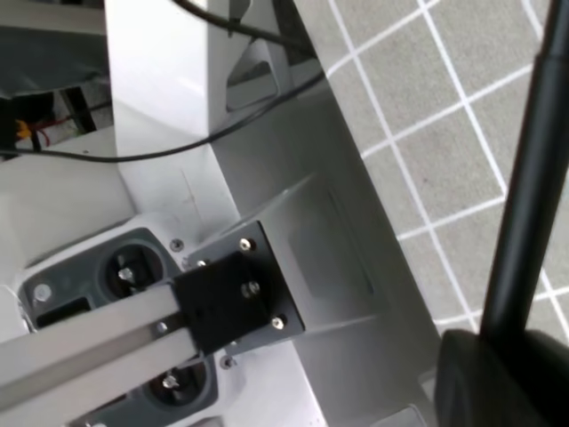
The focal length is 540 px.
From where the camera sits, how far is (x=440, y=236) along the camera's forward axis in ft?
1.058

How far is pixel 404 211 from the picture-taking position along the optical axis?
13.09 inches

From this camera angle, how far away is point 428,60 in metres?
0.309

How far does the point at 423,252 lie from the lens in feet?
1.083

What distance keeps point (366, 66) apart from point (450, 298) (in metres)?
0.149

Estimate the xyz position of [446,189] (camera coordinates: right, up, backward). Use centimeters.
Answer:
(9.9, 2.3, -31.5)

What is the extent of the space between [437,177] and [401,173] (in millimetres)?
22

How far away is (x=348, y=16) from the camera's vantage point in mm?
330

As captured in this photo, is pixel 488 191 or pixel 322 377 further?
pixel 322 377

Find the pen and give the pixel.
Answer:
(532,177)

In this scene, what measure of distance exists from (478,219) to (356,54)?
123 mm

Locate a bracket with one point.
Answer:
[235, 299]

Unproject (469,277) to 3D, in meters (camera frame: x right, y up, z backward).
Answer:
(0.113, -0.028, -0.317)

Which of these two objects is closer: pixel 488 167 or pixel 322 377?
pixel 488 167

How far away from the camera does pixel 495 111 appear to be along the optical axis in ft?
0.961

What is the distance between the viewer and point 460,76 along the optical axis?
300 millimetres

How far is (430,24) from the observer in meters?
0.304
